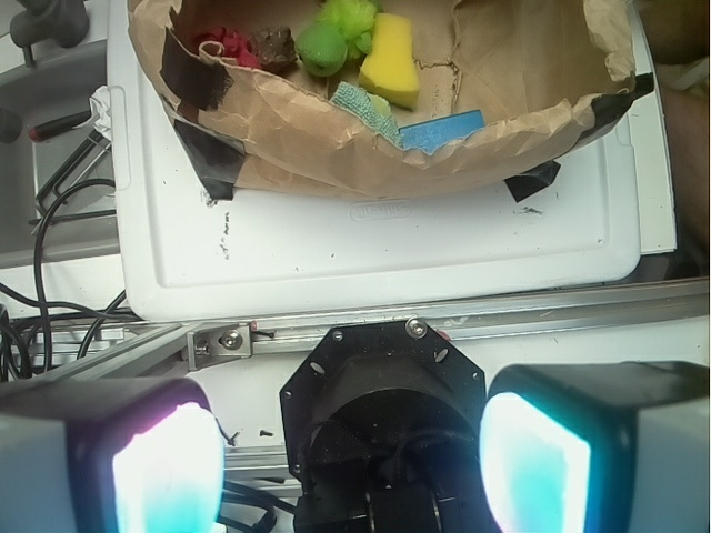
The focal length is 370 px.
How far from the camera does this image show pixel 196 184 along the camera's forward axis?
0.951 ft

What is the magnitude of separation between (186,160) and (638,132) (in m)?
0.380

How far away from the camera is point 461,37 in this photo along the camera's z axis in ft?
0.891

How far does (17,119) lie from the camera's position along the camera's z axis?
0.358 m

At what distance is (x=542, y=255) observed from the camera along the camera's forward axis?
0.938 feet

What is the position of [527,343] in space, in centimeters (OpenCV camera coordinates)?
(15.3, 5.9, 29.1)

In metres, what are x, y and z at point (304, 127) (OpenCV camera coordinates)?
(-0.014, -0.062, 0.156)

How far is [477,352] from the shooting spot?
291 millimetres

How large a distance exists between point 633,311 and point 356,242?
237 millimetres

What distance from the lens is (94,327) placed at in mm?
301

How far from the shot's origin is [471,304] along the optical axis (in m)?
0.287

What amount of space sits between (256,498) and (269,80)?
13.04 inches

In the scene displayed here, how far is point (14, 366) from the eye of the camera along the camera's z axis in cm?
31.1

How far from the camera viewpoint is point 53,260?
1.028 feet

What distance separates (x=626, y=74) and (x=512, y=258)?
155 mm

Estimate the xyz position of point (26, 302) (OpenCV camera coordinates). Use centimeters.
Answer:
(-27.9, 2.8, 30.7)

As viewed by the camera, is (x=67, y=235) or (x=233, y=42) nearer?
(x=233, y=42)

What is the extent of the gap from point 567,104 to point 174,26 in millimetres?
180

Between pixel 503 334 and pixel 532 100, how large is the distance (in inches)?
7.25
